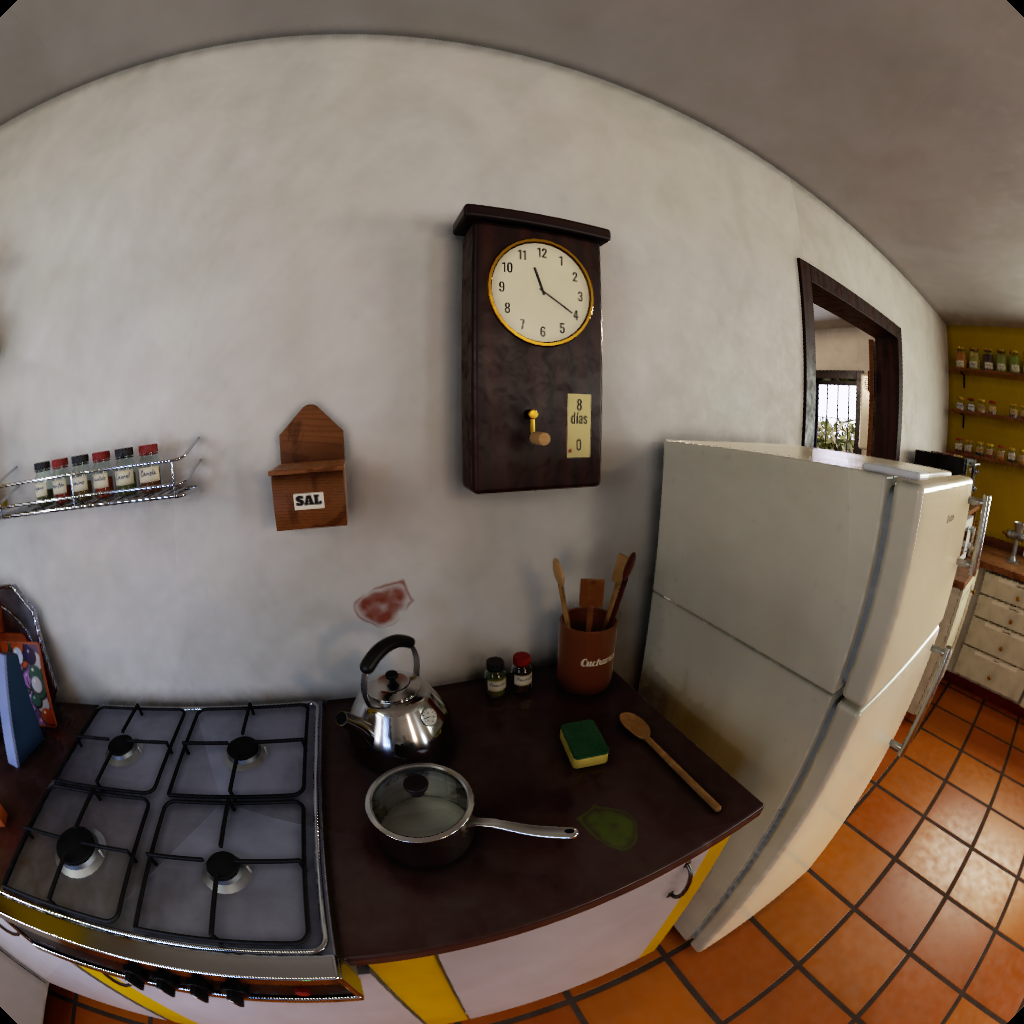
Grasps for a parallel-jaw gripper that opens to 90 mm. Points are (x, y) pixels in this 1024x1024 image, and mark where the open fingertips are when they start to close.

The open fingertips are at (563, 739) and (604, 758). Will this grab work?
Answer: No

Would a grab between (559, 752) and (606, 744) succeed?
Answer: Yes

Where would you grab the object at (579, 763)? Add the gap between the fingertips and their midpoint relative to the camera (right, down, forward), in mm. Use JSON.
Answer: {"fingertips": [[564, 762], [610, 753]], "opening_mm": 87, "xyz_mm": [134, 433, 662]}

